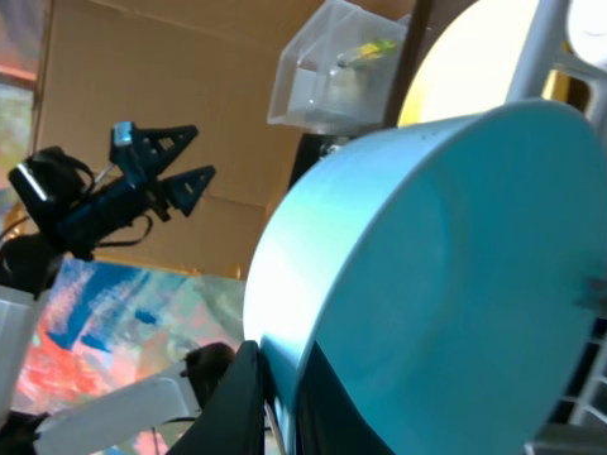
* **closest between the spot at pixel (x=103, y=276) and the spot at pixel (x=61, y=183):** The spot at pixel (x=61, y=183)
* **the spot at pixel (x=506, y=226) camera depth:** 15 cm
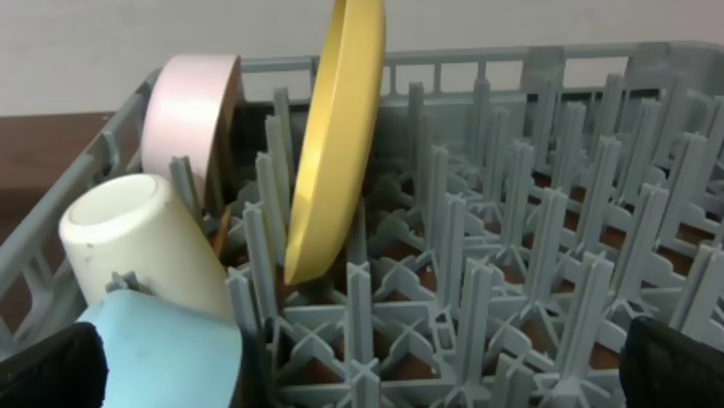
* **closest between the spot at pixel (x=472, y=131) and the spot at pixel (x=265, y=42):** The spot at pixel (x=472, y=131)
* **the spot at pixel (x=401, y=233) camera depth:** 37 cm
